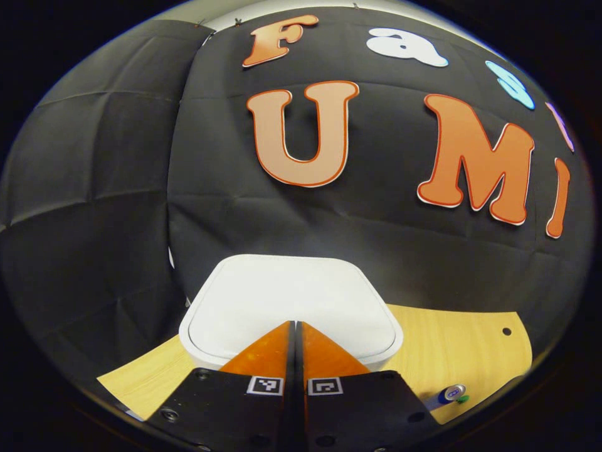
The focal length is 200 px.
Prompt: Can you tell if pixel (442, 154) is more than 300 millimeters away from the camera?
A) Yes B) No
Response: A

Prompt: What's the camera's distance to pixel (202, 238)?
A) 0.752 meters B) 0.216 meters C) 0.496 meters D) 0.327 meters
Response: A

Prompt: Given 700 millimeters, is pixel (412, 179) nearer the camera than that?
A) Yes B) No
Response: A

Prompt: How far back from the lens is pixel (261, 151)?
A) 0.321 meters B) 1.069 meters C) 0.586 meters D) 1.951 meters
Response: C

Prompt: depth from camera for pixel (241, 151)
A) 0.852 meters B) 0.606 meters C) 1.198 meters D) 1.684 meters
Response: B

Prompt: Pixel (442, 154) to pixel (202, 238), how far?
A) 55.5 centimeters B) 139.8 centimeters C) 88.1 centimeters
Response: C

